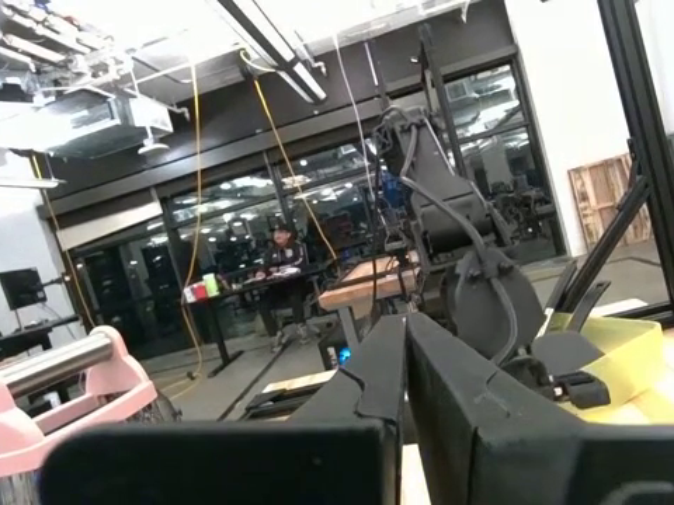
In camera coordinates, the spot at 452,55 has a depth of 4.277 metres.
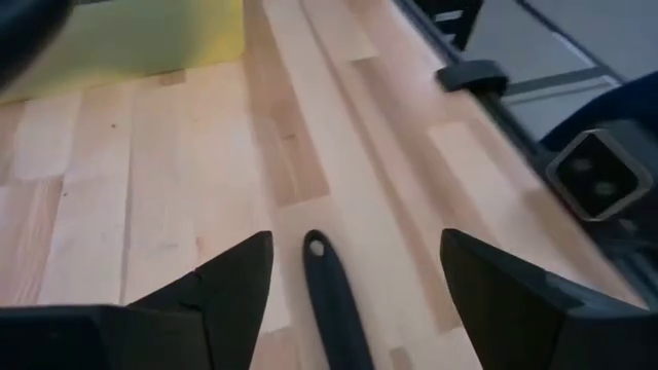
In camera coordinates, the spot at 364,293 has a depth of 0.202 metres.
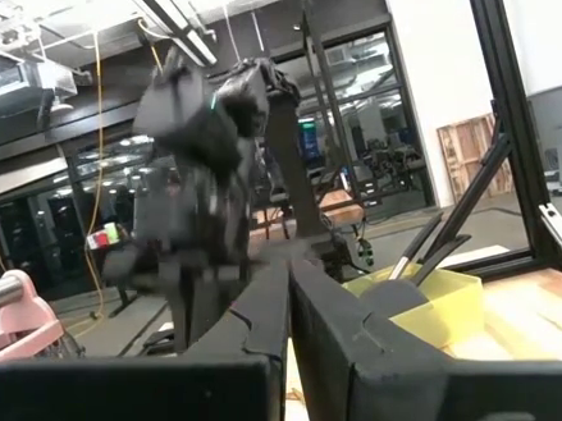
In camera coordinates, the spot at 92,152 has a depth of 4.570 metres.
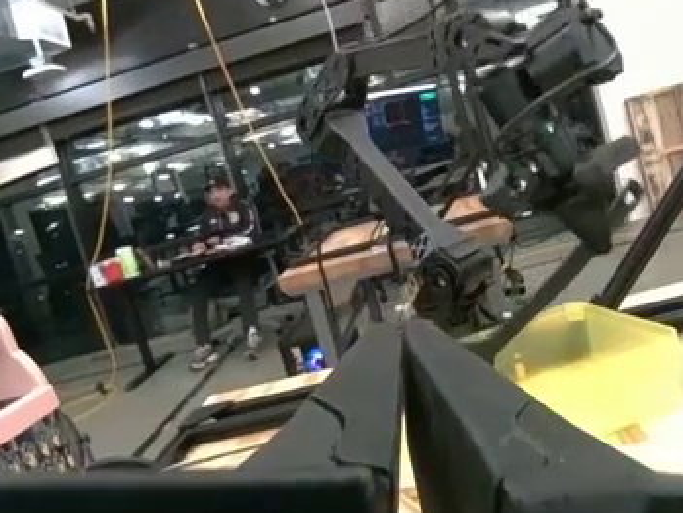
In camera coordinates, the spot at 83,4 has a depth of 4.474 metres.
